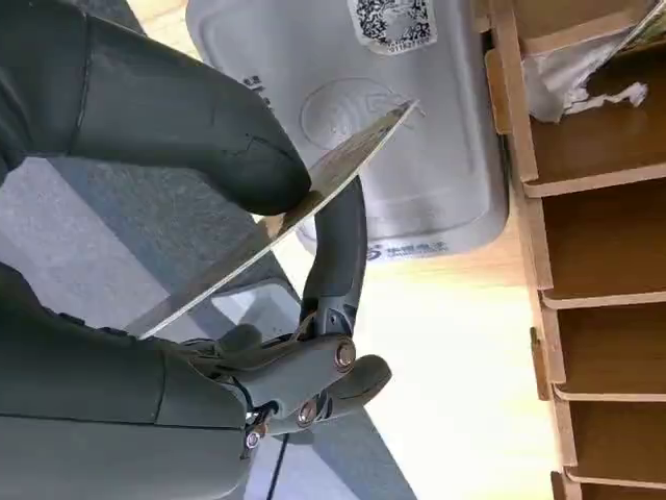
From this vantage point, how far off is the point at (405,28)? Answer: Roughly 13.2 cm
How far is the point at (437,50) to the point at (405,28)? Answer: Roughly 1.2 cm
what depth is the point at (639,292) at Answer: Roughly 10.0 cm
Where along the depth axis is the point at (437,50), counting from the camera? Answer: Roughly 13.5 cm
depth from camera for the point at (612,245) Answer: Roughly 11.2 cm
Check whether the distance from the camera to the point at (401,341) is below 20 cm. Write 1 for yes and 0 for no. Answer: 0
